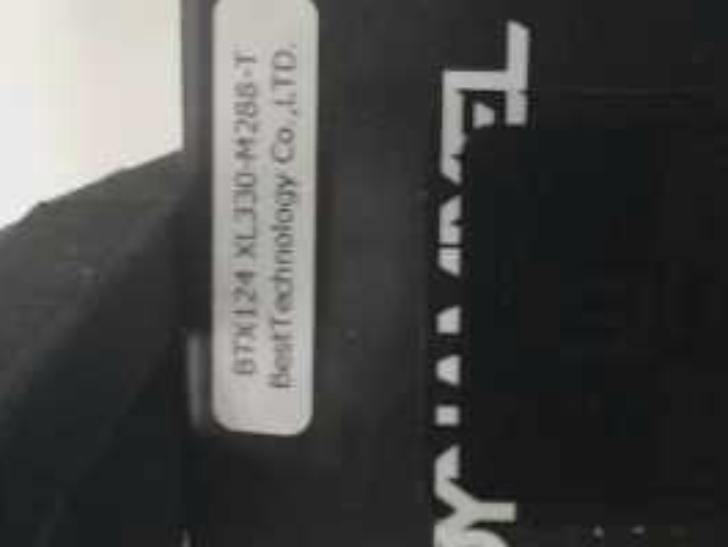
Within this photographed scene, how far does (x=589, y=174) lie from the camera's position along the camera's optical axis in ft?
0.45

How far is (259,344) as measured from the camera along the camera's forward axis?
0.469ft

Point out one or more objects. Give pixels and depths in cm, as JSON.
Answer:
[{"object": "black box", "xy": [484, 298], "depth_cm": 13.9}]

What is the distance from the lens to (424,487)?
0.473ft

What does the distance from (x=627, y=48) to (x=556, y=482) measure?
3.5 centimetres

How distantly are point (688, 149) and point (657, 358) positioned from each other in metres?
0.02

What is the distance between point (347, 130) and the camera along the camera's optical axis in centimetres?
13.8

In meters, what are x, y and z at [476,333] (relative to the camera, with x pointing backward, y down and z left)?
(-0.140, 0.005, -0.009)

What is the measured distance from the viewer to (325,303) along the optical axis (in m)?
0.14

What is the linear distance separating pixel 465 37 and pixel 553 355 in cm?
2.6

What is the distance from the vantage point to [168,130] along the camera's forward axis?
0.19 m

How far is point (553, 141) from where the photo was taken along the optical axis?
0.14 m

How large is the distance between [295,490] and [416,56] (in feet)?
0.12

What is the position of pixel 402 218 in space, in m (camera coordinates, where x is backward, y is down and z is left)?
(-0.139, -0.004, -0.003)

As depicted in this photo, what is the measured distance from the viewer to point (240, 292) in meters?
0.14
